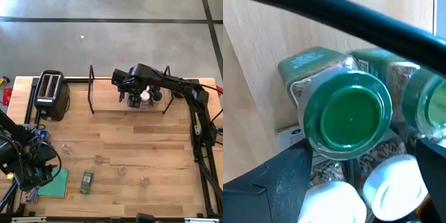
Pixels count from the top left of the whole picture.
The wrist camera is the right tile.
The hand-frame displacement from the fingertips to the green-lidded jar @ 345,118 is 1.1 centimetres left, 2.2 centimetres up and 1.4 centimetres back.
